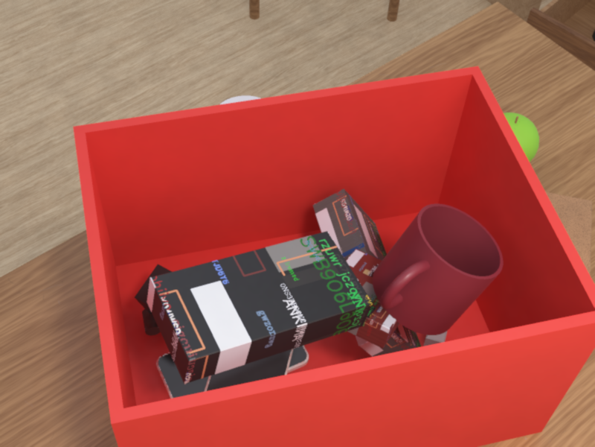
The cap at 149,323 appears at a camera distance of 35.8 inches.
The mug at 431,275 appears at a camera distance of 29.5 inches.
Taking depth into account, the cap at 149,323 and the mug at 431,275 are 12.6 inches apart.
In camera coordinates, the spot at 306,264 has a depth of 30.1 inches.
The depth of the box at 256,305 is 28.5 inches.
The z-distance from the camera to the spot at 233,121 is 32.9 inches.
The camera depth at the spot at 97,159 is 32.7 inches.
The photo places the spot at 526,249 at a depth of 32.0 inches.
